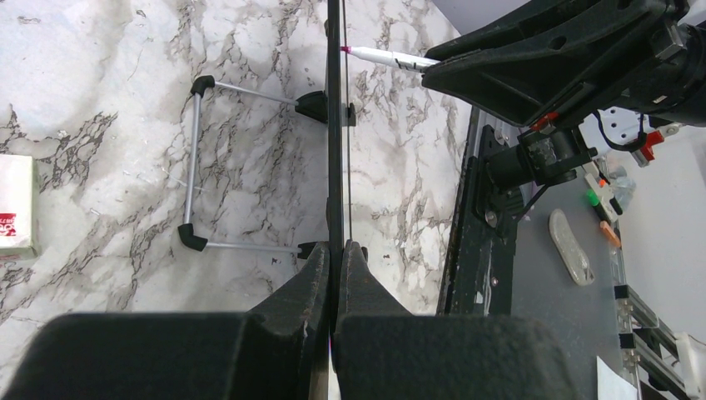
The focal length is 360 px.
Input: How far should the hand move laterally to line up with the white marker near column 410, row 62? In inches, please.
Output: 1.7 in to the right
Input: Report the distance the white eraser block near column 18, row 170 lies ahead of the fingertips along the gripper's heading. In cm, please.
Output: About 6.5 cm
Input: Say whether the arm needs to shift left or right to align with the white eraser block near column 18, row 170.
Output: Left
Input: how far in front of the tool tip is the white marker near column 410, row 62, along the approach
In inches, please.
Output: About 5.6 in
